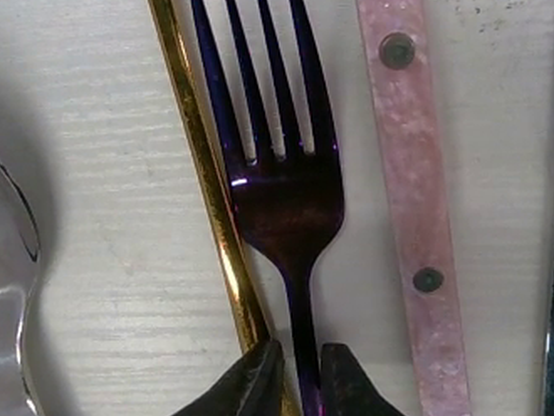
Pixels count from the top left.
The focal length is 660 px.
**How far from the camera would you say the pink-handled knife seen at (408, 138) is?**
0.130 metres

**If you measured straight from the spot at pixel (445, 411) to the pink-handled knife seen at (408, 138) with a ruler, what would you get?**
0.066 metres

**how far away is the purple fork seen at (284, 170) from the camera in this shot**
0.133 metres

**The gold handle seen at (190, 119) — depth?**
0.134 metres

